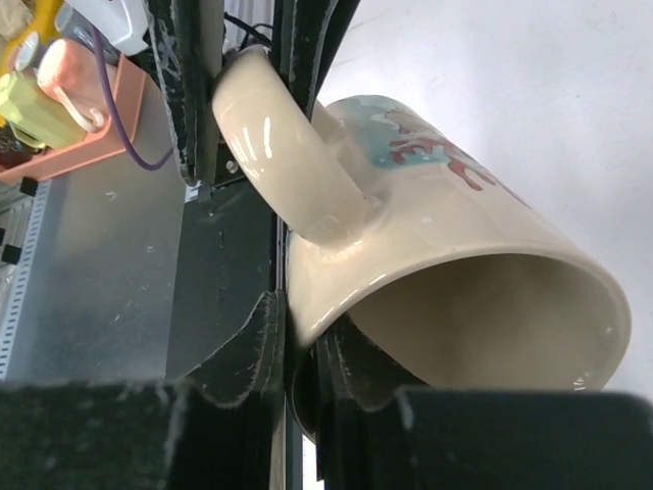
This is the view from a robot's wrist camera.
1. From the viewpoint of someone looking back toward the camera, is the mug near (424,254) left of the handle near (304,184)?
Yes.
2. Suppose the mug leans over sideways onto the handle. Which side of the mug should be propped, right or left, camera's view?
Left.
